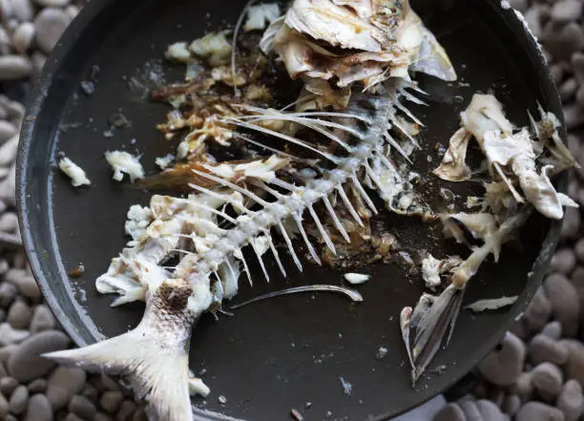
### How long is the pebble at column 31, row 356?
33 millimetres.

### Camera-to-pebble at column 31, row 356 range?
586 millimetres.

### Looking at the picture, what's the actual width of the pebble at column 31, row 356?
19 millimetres.

